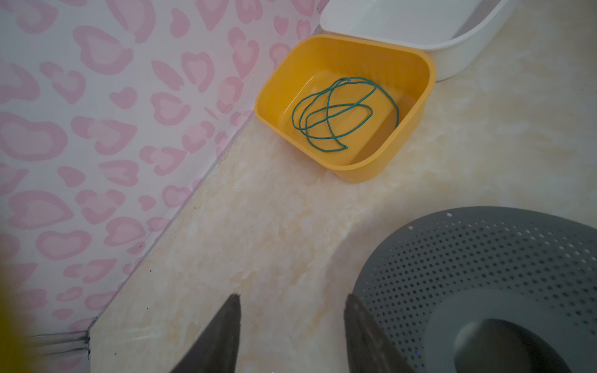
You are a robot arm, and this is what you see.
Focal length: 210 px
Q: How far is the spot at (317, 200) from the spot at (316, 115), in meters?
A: Around 0.15m.
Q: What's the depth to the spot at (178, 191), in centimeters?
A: The camera is 48cm from the spot at (178, 191).
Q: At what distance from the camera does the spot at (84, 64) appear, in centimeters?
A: It's roughly 30cm from the lens.
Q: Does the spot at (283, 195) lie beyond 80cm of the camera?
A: No
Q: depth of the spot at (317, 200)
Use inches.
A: It's 12in away.
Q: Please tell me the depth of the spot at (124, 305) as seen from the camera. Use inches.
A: About 18in.
